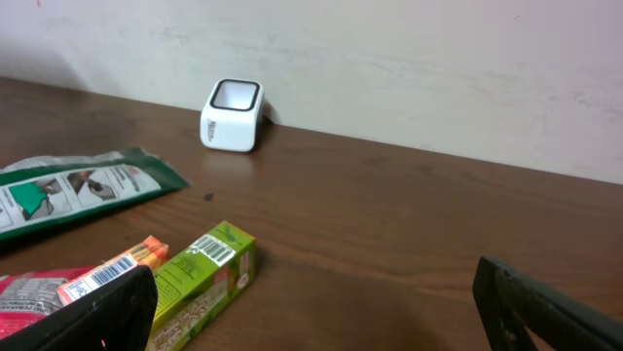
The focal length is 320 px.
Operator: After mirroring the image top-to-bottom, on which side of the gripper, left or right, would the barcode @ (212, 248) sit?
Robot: left
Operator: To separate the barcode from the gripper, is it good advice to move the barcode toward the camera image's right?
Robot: no
